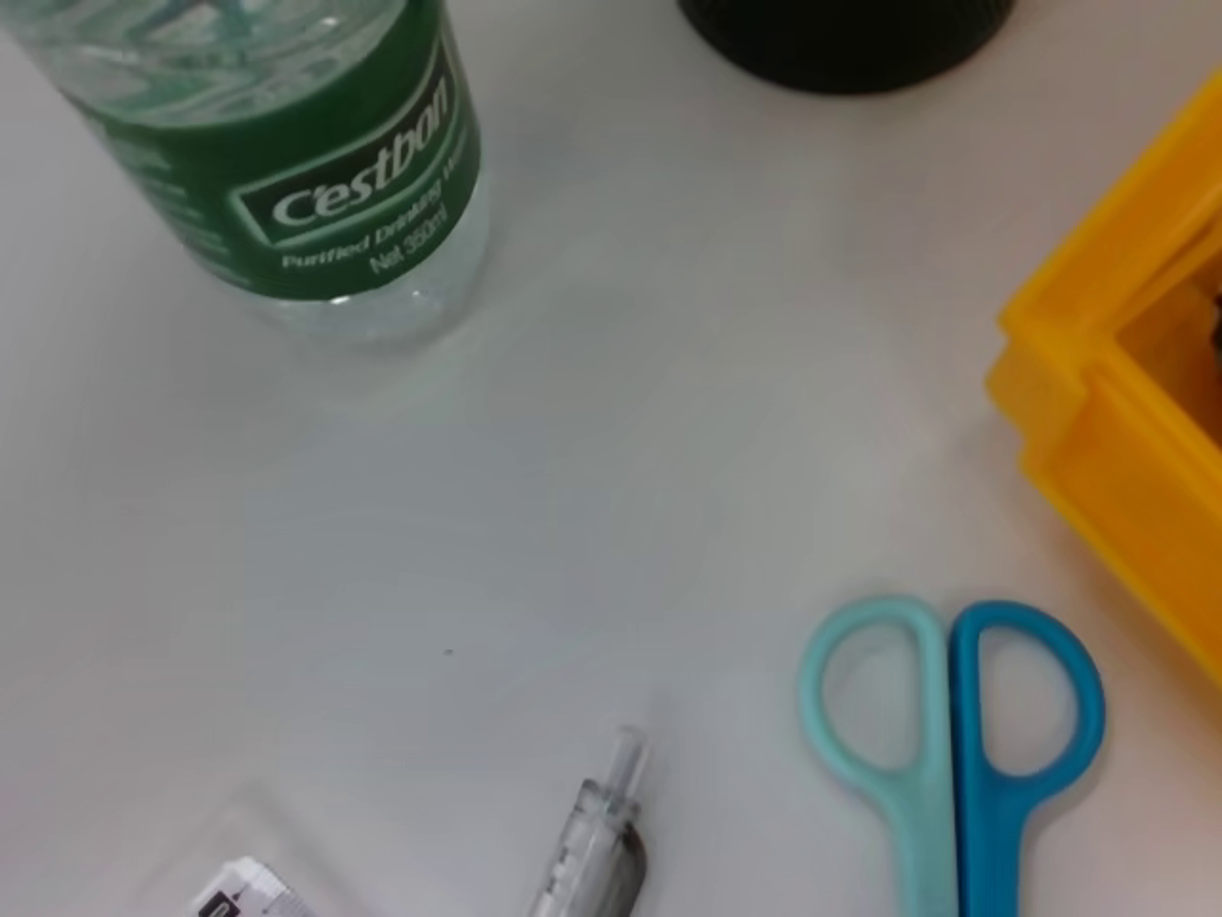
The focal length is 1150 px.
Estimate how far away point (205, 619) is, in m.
0.22
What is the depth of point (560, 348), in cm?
23.7
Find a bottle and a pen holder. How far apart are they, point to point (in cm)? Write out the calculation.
Bottle: pixel (298, 134), depth ≈ 16.7 cm
Pen holder: pixel (816, 46), depth ≈ 24.1 cm
Offset across the image ≈ 9.5 cm
Depth offset = 24.1 - 16.7 = 7.4 cm
Straight-line distance = sqrt(offset across the image^2 + depth offset^2) = sqrt(9.5^2 + 7.4^2) = 12.0 cm
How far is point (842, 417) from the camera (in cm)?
23.0
